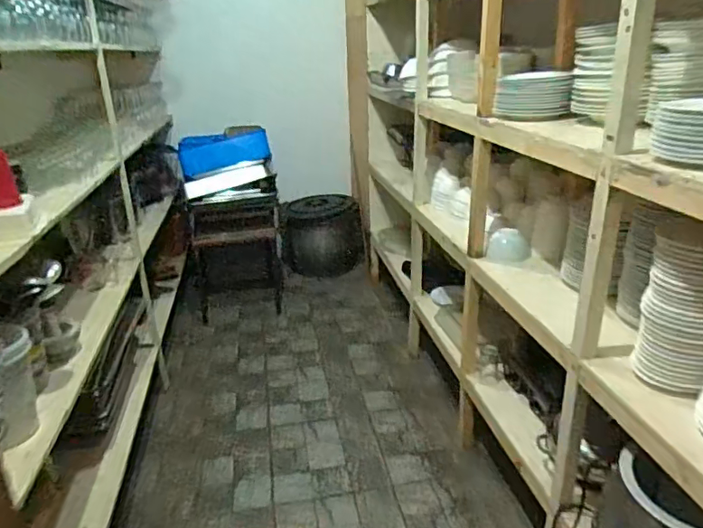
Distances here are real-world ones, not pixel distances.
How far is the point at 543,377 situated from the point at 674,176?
3.336 feet

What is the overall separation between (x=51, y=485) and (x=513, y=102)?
1.815m

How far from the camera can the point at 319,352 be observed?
2.937 m

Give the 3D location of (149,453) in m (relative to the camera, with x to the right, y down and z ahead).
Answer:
(-0.825, 0.773, 2.177)

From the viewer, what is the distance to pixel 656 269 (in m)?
1.057

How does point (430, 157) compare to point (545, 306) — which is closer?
point (545, 306)

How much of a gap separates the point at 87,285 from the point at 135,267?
25.6cm

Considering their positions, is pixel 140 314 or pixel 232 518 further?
pixel 140 314

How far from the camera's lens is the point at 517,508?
5.851 feet

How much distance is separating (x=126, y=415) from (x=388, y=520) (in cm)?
103.9

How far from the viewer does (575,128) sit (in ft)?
4.453

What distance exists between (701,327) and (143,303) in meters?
2.062

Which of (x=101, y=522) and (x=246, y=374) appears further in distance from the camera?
(x=246, y=374)

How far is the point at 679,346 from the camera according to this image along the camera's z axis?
1023 mm

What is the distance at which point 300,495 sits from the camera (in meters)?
1.957

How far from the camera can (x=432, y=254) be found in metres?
2.562

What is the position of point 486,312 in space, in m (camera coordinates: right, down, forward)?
(0.486, 0.174, 1.917)

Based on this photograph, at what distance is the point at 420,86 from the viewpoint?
230.3cm

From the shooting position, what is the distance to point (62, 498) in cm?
163.8

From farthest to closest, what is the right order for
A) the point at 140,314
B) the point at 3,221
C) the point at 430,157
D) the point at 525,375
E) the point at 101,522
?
the point at 430,157 → the point at 140,314 → the point at 525,375 → the point at 101,522 → the point at 3,221

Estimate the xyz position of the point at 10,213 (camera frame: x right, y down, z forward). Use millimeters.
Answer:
(-817, -120, 1277)

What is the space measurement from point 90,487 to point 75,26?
1.555 metres

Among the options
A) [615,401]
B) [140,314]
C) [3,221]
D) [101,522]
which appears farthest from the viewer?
[140,314]
